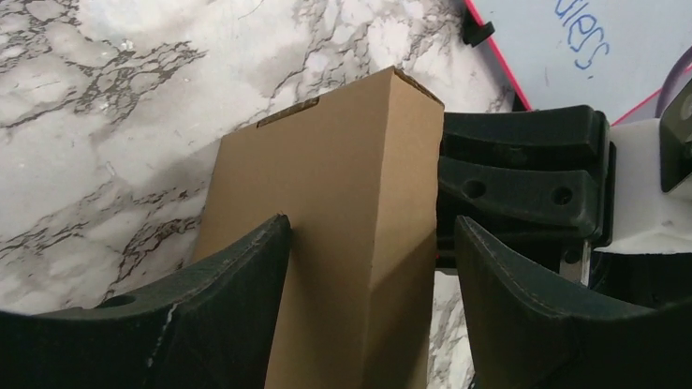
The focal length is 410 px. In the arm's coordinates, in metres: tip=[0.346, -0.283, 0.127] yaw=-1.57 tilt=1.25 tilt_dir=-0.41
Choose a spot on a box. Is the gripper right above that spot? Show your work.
Box: pixel (331, 164)
Going straight down, the gripper lands at: (217, 233)
Gap right in the picture ≈ -0.014 m, after correcting for the viewing angle (in raw pixels, the point is right of the landing spot)
Gap up in the picture ≈ 0.021 m
Picture right, in the arm's axes = (cos(yaw), sin(yaw)) = (cos(-1.57), sin(-1.57)) = (0.001, -1.000)
Picture up, in the arm's axes = (-sin(yaw), cos(yaw)) = (1.000, 0.001)
Move = gap right * picture right + gap up * picture up = -0.014 * (0.001, -1.000) + 0.021 * (1.000, 0.001) = (0.021, 0.014) m
Goal = tip + move = (0.346, -0.283) + (0.021, 0.014) = (0.367, -0.269) m
Distance to move = sqrt(0.021^2 + 0.014^2) = 0.025 m
Lined up (within 0.02 m)? 0.025 >= 0.02, so no
